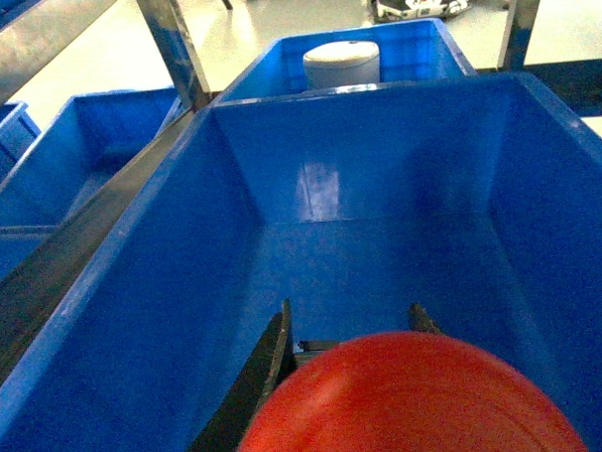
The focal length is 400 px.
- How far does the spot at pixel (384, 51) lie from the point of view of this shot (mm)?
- About 795 millimetres
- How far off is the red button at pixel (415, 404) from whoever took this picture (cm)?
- About 5.9 centimetres
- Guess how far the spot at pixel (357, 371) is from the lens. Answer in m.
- About 0.064 metres
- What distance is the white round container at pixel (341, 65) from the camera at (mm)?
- About 713 millimetres
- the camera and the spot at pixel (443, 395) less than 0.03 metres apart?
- Nope
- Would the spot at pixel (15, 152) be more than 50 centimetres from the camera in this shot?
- Yep
